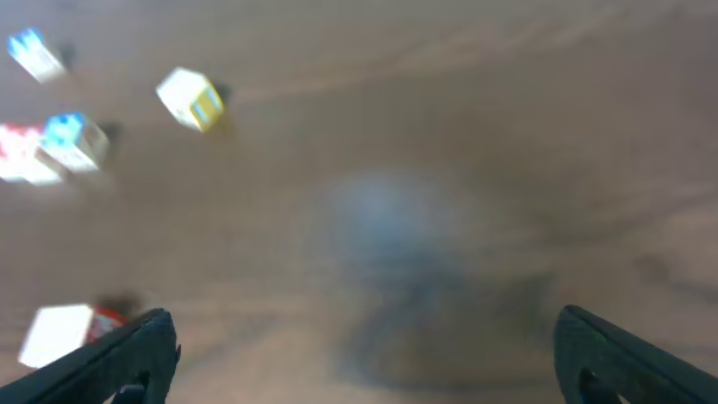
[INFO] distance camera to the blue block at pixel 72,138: 11.4 in
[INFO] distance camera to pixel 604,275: 8.3 in
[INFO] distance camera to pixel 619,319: 7.8 in
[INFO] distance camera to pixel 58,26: 17.2 in
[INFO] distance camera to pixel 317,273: 9.3 in
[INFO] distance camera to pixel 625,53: 11.5 in
